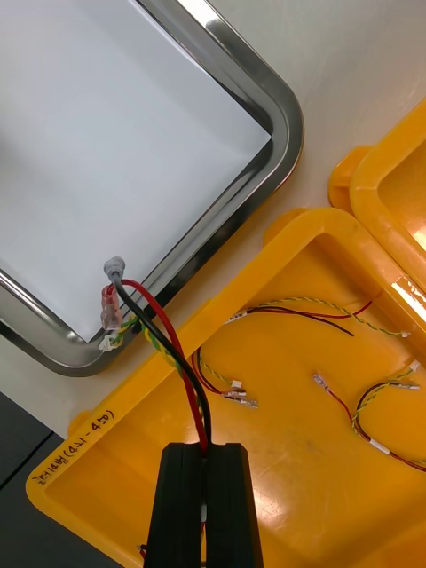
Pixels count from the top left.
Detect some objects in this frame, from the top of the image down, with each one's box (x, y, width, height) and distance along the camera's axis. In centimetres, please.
1. white paper sheet: [0, 0, 269, 340]; 24.3 cm
2. metal tray: [0, 0, 304, 376]; 20.0 cm
3. yellow plastic bin: [329, 99, 97, 192]; 24.6 cm
4. yellow plastic bin: [27, 208, 399, 360]; 33.3 cm

